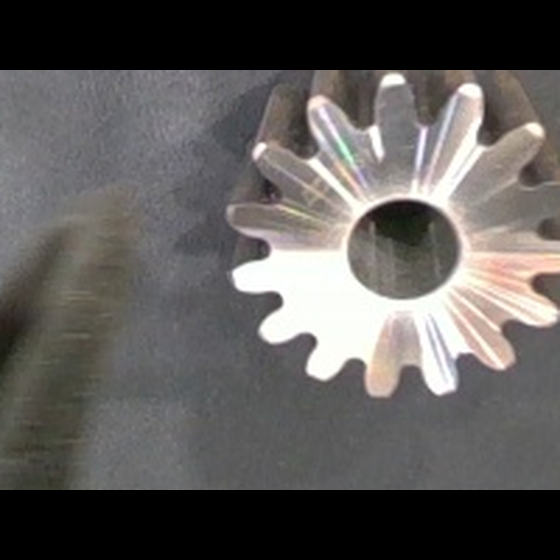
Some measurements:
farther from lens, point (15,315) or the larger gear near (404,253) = The larger gear near (404,253)
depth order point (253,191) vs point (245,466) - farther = Point (245,466)
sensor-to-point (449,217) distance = 12cm
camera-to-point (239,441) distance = 18cm
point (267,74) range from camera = 14cm
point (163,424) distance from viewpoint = 18cm
